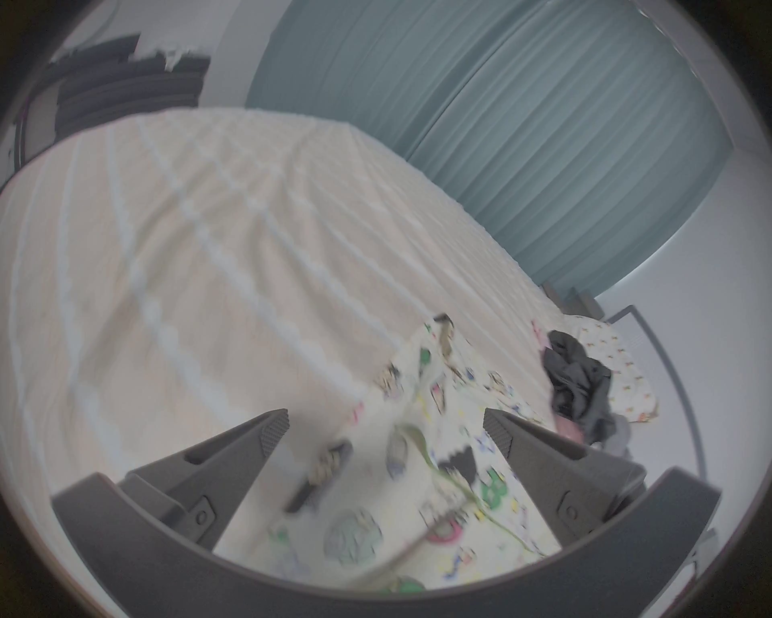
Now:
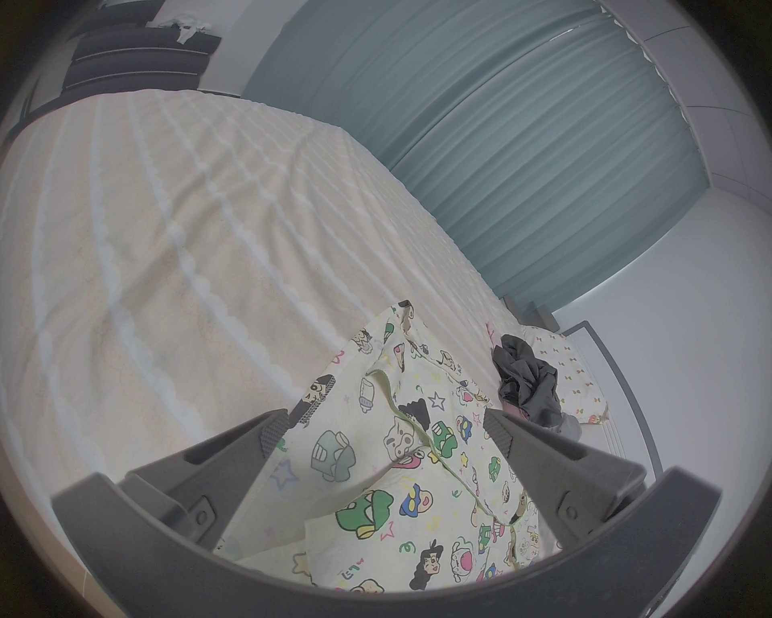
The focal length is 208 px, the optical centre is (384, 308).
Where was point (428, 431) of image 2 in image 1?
[474, 485]
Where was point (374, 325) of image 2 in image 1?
[404, 355]
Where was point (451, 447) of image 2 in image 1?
[500, 494]
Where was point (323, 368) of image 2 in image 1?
[336, 430]
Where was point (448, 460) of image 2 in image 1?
[497, 511]
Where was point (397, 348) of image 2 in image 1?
[435, 385]
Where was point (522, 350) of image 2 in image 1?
[574, 350]
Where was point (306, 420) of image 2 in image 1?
[315, 505]
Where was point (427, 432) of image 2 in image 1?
[473, 487]
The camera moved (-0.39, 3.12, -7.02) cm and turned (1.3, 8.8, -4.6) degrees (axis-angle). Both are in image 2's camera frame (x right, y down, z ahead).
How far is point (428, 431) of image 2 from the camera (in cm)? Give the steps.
Match in image 1: (474, 485)
Lens distortion: too large to triangulate
Estimated depth ≈ 22.9 cm
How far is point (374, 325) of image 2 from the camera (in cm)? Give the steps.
Match in image 1: (404, 355)
Lens distortion: small
Corrected for the turn = (404, 355) rotated by (-1.3, -8.8, 4.6) degrees = (368, 360)
Shift in y = 360 - 325 = 35 px
Pixels from centre = 360 - 308 = 52 px
Depth = (focal length * move down - pixels from centre * move ahead) / shift = (208 * 3.12 - 52 * (-7.02)) / 35 = (648.96 - (-365.04)) / 35 = 1014 / 35 = 29.0 cm
